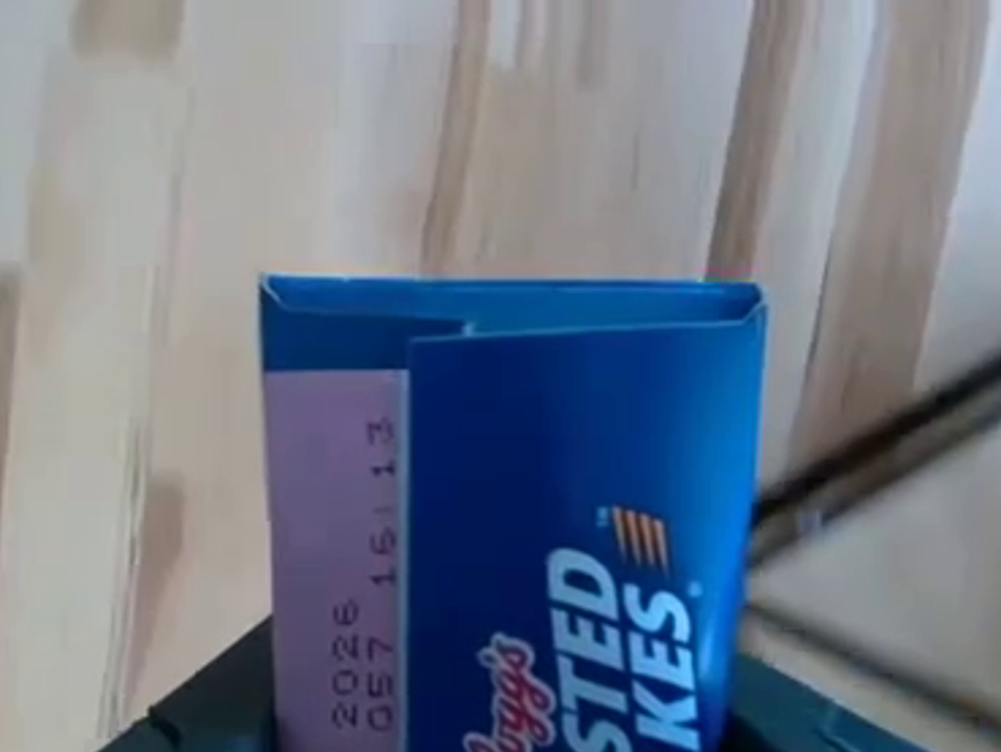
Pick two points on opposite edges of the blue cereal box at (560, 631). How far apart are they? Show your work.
Real span ~ 2.7 cm
Opposite edges: (402, 631), (733, 631)
Apparent span = 733 - 402 = 331 px
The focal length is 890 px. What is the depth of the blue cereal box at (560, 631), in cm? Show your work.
Distance from the camera = focal length * real span / apparent span = 890 * 2.7 / 331 = 7.3 cm
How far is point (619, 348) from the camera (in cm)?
6.9
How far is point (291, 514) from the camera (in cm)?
7.4
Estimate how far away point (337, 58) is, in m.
0.272
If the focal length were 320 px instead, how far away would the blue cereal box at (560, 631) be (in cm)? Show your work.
Distance from the camera = focal length * real span / apparent span = 320 * 2.7 / 331 = 2.6 cm
